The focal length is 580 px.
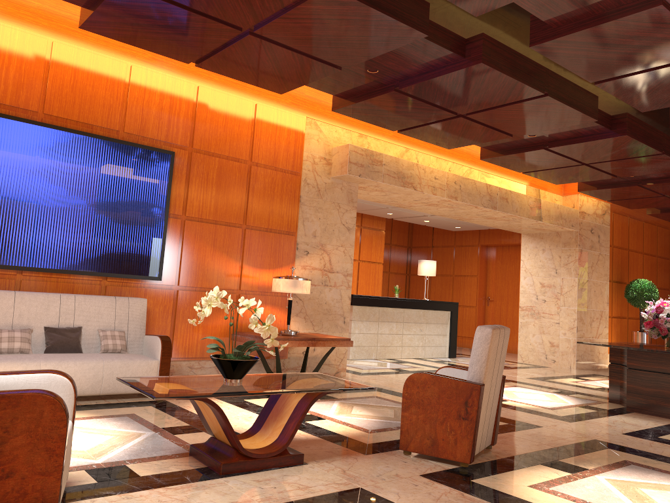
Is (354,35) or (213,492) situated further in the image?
(354,35)

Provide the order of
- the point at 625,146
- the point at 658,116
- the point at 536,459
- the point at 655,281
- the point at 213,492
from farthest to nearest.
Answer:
the point at 655,281, the point at 658,116, the point at 625,146, the point at 536,459, the point at 213,492

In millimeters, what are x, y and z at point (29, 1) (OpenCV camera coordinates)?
(-3023, -2238, 5731)

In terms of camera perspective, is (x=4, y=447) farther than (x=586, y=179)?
No

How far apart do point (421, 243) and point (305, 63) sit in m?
11.6

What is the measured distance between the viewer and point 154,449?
12.7ft

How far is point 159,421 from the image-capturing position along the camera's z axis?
184 inches

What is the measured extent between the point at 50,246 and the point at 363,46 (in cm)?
356

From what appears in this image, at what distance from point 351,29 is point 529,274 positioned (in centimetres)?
899

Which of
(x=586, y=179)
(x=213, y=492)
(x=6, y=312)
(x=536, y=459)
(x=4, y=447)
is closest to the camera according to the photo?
(x=4, y=447)

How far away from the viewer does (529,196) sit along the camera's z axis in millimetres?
10599

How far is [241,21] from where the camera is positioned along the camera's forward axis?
4.77 meters

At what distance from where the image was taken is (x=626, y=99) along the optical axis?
5888 millimetres

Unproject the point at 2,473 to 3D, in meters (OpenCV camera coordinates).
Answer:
(-1.37, 1.01, 2.39)

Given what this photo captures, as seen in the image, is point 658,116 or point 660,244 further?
point 660,244

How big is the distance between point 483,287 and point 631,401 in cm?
834

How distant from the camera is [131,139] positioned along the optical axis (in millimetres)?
6288

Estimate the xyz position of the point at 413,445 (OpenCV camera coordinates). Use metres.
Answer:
(0.55, 1.53, 4.09)

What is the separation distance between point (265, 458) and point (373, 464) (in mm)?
754

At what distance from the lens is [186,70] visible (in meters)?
6.77

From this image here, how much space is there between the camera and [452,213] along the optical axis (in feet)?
34.7

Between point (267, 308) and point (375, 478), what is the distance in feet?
12.8

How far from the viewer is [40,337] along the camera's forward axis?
534cm
